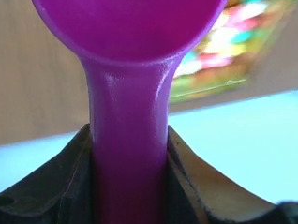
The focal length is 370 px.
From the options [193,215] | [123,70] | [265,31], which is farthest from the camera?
[265,31]

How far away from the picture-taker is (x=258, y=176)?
62.4 cm

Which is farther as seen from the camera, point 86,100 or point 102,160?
point 86,100

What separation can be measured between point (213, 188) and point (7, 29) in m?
0.295

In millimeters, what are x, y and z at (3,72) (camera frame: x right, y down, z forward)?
(-150, -41, 371)

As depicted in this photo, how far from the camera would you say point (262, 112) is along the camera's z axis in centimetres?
70.3

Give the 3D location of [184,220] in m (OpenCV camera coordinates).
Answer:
(0.007, 0.021, 0.074)

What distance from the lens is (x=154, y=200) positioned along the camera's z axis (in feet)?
0.369

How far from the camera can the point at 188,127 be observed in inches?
25.28

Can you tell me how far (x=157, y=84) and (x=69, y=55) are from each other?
11.73 inches

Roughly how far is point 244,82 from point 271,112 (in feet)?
0.553

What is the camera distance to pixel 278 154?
65.9 cm

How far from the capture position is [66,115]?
0.480 meters

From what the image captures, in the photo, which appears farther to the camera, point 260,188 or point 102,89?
point 260,188

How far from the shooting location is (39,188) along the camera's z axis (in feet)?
0.266

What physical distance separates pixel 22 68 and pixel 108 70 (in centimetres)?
30.0

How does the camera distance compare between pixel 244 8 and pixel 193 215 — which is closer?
pixel 193 215

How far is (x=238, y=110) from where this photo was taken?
2.184 ft

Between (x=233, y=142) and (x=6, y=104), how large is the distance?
0.392 metres

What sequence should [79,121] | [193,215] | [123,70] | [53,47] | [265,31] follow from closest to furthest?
1. [193,215]
2. [123,70]
3. [53,47]
4. [265,31]
5. [79,121]

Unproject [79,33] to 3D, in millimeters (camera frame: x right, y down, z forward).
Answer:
(-20, -22, 101)

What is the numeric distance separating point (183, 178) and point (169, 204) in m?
0.016

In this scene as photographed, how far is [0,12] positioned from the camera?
306 mm
